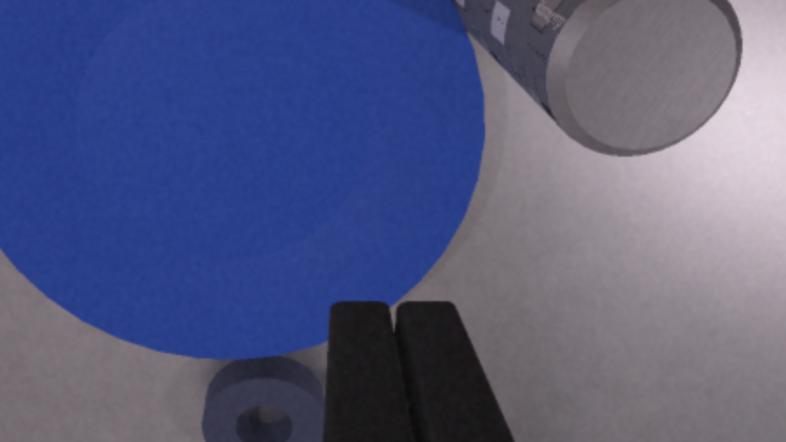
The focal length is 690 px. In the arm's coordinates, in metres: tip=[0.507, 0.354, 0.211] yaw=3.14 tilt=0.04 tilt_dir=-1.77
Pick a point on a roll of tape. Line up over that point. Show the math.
Roll of tape: pixel (265, 388)
Going straight down, the gripper lands at: (323, 4)
Offset right in the image ≈ -0.030 m
Offset up in the image ≈ -0.205 m
Image right, in the arm's axes = (cos(yaw), sin(yaw)) = (cos(3.14), sin(3.14)) = (-1.000, 0.002)
Image up, in the arm's axes = (-sin(yaw), cos(yaw)) = (-0.002, -1.000)
Move = offset right × image right + offset up × image up = -0.030 × (-1.000, 0.002) + (-0.205) × (-0.002, -1.000) = (0.030, 0.205) m
New position = tip + move = (0.507, 0.354) + (0.030, 0.205) = (0.537, 0.559) m
Distance to move = √(0.030² + 0.205²) = 0.207 m
Lined up already (within 0.02 m)? 0.207 ≥ 0.02, so no
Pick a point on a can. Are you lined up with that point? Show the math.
Can: pixel (599, 35)
Going straight down, the gripper lands at: (323, 4)
Offset right in the image ≈ 0.067 m
Offset up in the image ≈ 0.018 m (measured parallel to the ground, though from here the point appears below the landing spot)
Image right, in the arm's axes = (cos(yaw), sin(yaw)) = (cos(3.14), sin(3.14)) = (-1.000, 0.002)
Image up, in the arm's axes = (-sin(yaw), cos(yaw)) = (-0.002, -1.000)
Move = offset right × image right + offset up × image up = 0.067 × (-1.000, 0.002) + 0.018 × (-0.002, -1.000) = (-0.067, -0.018) m
New position = tip + move = (0.507, 0.354) + (-0.067, -0.018) = (0.440, 0.336) m
Distance to move = √((-0.067)² + (-0.018)²) = 0.069 m
Lined up (within 0.02 m)? 0.069 ≥ 0.02, so no
